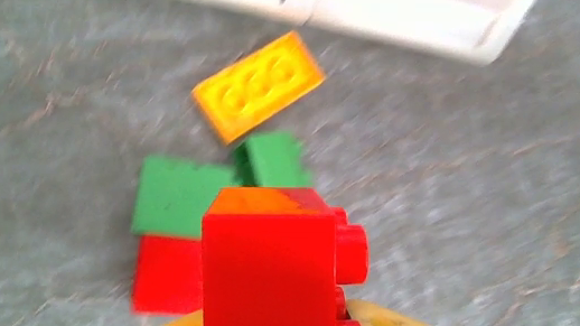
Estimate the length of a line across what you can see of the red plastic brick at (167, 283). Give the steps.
Real size ≈ 3.0 cm
Edges: (166, 314), (170, 238)
Apparent size = √((170 − 166)² + (314 − 238)²) = 76 px
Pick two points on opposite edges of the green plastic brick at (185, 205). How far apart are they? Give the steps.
Real size ≈ 3.2 cm
Edges: (180, 236), (192, 162)
Apparent size = √((192 − 180)² + (236 − 162)²) = 75 px
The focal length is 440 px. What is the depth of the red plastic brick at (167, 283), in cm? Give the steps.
Depth = focal length × real size ÷ apparent size = 440 × 3.0 ÷ 76 = 17.4 cm
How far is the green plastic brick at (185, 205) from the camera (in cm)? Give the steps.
Depth = focal length × real size ÷ apparent size = 440 × 3.2 ÷ 75 = 18.8 cm
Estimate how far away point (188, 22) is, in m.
0.232
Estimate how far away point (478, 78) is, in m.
0.296
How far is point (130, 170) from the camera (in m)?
0.210
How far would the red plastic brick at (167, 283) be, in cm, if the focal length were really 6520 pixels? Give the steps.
Depth = focal length × real size ÷ apparent size = 6520 × 3.0 ÷ 76 = 257.4 cm
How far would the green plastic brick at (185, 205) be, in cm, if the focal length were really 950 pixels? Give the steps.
Depth = focal length × real size ÷ apparent size = 950 × 3.2 ÷ 75 = 40.5 cm
